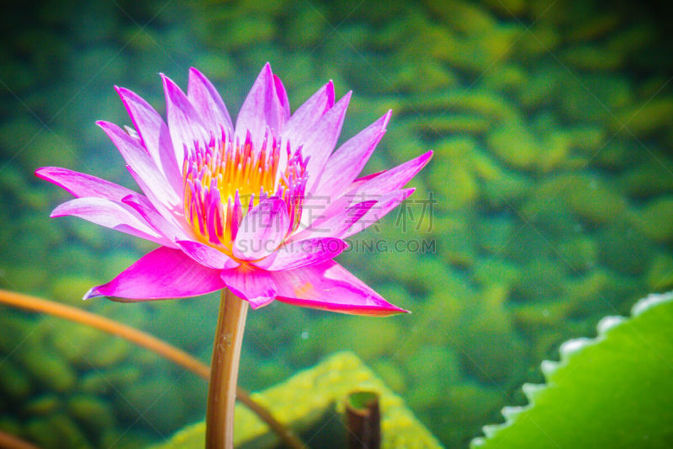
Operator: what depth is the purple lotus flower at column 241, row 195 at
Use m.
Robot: 0.216 m
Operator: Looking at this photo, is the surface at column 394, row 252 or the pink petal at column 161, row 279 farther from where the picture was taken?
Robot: The surface at column 394, row 252
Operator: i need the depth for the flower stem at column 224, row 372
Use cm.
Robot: 19.0 cm
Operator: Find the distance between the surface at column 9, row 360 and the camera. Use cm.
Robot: 30.9 cm
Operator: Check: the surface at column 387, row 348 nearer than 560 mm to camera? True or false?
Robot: True
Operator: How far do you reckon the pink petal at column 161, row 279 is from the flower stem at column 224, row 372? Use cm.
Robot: 3.7 cm
